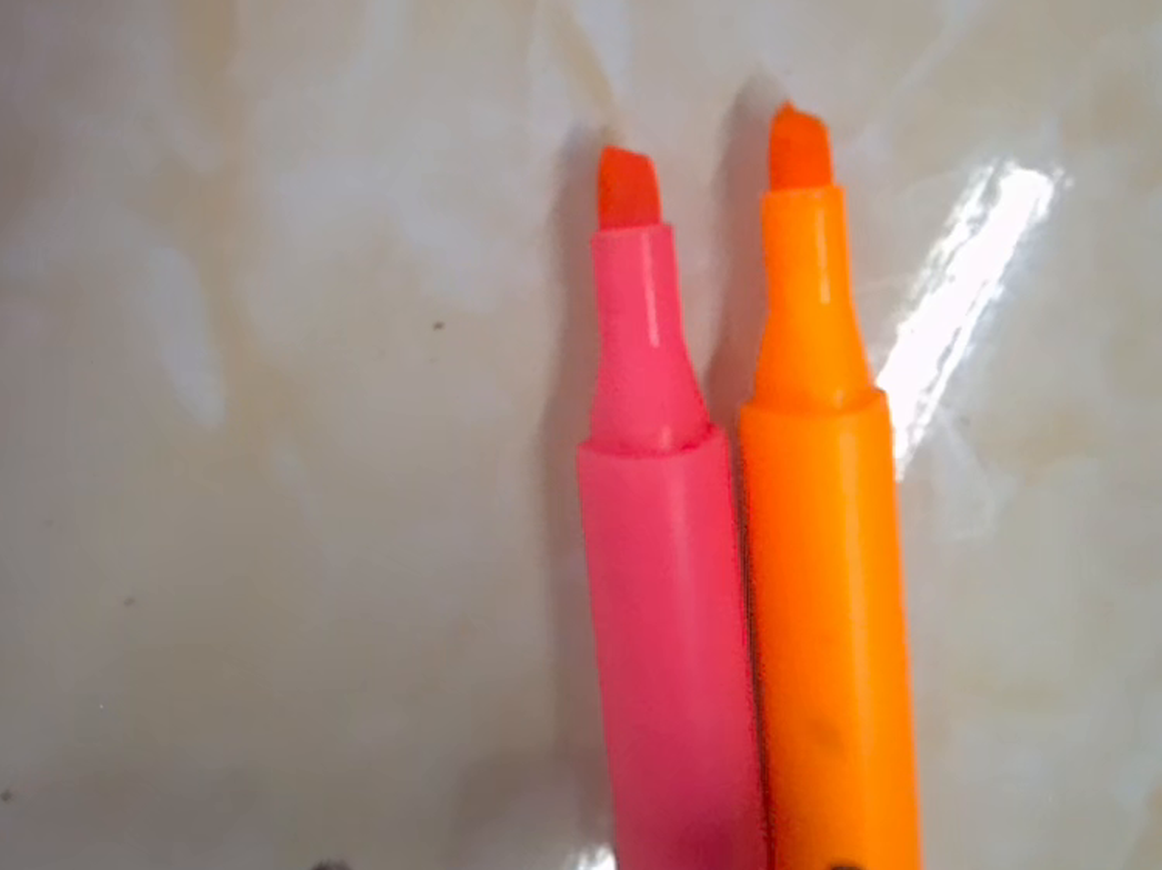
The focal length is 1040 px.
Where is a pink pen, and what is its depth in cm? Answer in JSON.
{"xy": [677, 694], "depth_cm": 10.0}
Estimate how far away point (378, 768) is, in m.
0.112
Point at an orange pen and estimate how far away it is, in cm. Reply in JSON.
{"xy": [840, 593], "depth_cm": 9.9}
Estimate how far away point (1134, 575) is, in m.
0.116
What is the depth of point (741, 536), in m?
0.111
